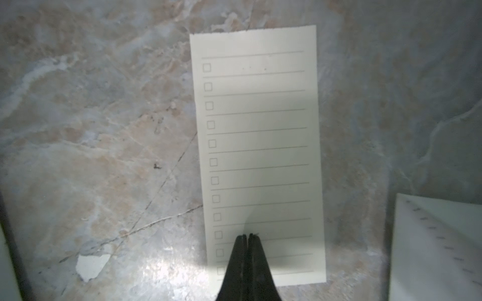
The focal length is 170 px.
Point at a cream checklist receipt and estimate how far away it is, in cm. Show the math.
Position in the image: (258, 145)
Edge pixels: (199, 163), (320, 154)
Size in pixels = sqrt((320 - 199)**2 + (163 - 154)**2) = 121 px
Real size ~ 6.9 cm
Depth = focal length * real size / size in pixels = 170 * 6.9 / 121 = 9.7 cm
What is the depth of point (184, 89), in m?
0.092
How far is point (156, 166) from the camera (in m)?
0.093
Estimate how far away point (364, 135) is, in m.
0.098
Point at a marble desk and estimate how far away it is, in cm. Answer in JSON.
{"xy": [104, 130], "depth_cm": 9.1}
